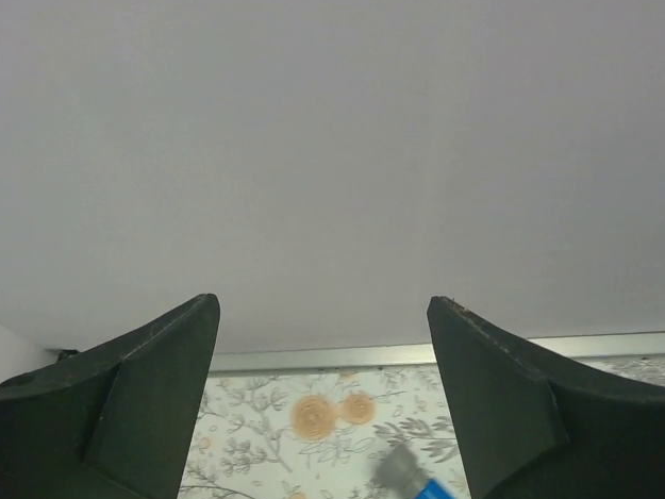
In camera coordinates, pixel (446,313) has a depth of 130 millimeters.
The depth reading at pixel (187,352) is 116 millimeters.
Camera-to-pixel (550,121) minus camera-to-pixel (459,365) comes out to 122 millimeters.
